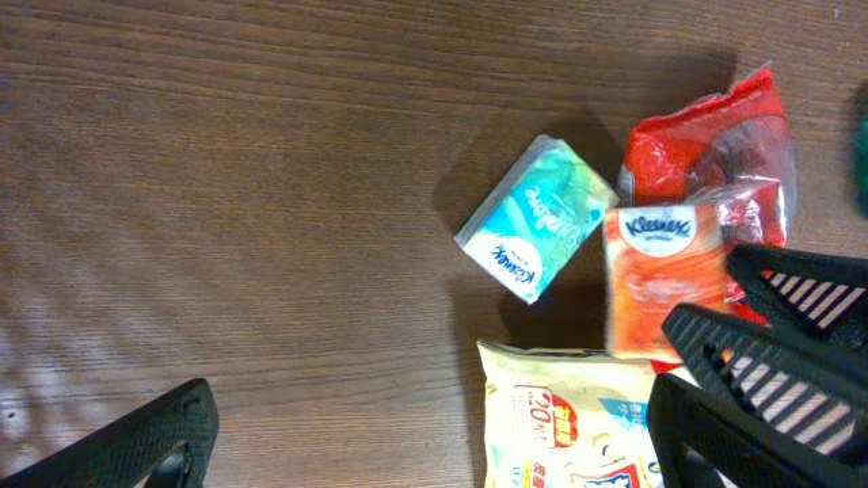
To close the gap between the teal tissue pack at (522, 235) and the orange Kleenex pack at (665, 246) by moving only the teal tissue pack at (522, 235), which way should the arm slide it in the image, right or left? Answer: right
If I stand where the camera is, which way do I move my hand to go from the teal tissue pack at (522, 235) to the orange Kleenex pack at (665, 246), left or right? Answer: right
